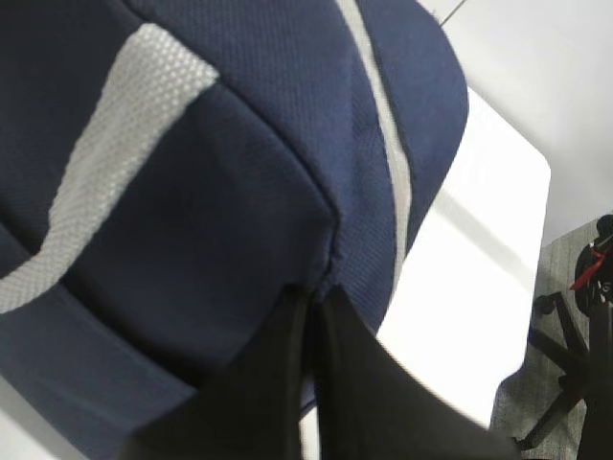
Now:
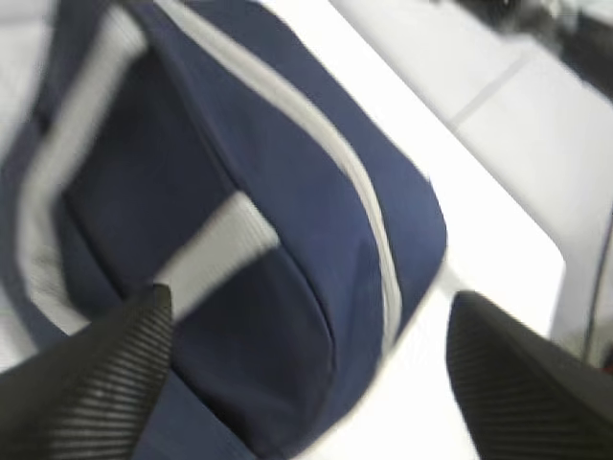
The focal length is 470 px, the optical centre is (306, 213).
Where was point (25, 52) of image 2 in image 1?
out of view
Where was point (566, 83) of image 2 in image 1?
out of view
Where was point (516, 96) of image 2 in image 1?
out of view
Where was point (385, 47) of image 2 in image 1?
out of view
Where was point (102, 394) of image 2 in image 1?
on the gripper
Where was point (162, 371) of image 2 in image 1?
on the gripper
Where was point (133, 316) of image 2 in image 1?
on the gripper
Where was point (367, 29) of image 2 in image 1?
out of view
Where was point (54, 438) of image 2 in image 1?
on the gripper
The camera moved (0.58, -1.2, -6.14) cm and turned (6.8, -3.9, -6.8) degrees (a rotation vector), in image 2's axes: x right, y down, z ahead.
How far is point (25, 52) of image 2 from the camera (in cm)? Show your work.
Same point in image 1: out of view, so can't triangulate
Depth ≈ 43.6 cm
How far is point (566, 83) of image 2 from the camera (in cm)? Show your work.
Same point in image 1: out of view, so can't triangulate
Depth ≈ 67.6 cm
